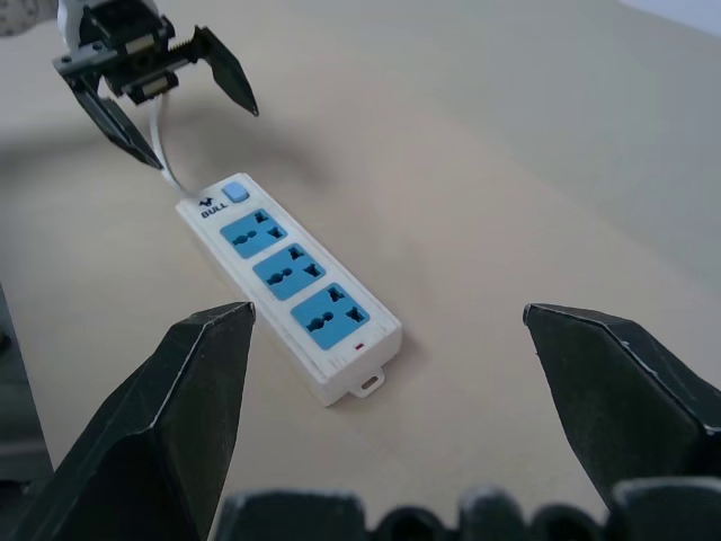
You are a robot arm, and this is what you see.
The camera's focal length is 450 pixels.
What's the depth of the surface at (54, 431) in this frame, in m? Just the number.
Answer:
0.240
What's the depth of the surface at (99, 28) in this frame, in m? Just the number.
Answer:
0.294
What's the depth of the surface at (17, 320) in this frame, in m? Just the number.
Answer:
0.285
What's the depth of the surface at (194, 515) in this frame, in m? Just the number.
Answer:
0.065
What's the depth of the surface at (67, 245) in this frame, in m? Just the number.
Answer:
0.326
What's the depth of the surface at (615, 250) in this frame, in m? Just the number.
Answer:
0.324
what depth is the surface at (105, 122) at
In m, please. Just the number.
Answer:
0.296
